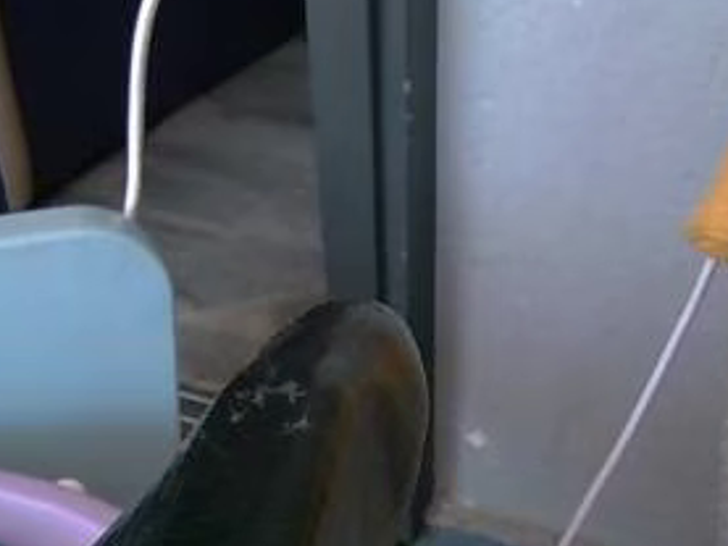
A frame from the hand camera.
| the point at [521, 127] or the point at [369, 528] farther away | The point at [521, 127] |
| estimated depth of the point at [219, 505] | 69 millimetres |
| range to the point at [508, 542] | 980 millimetres |
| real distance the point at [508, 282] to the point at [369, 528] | 807 millimetres |
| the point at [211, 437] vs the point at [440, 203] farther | The point at [440, 203] |
